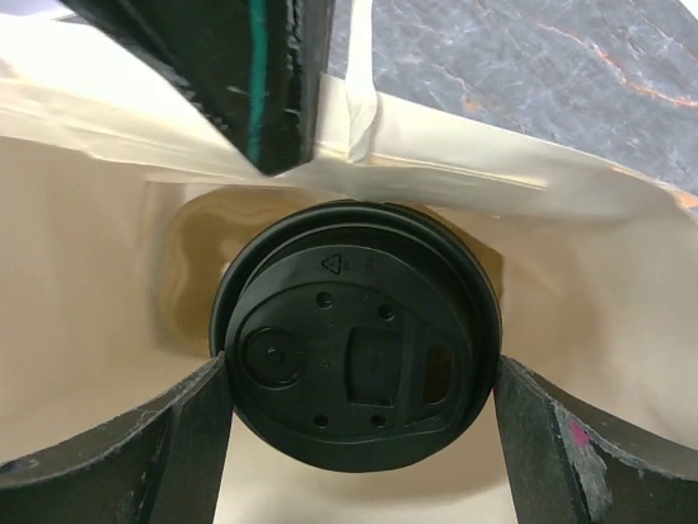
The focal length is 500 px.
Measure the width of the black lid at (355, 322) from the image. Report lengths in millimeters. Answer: 87mm
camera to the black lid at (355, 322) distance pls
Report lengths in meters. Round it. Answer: 0.14m
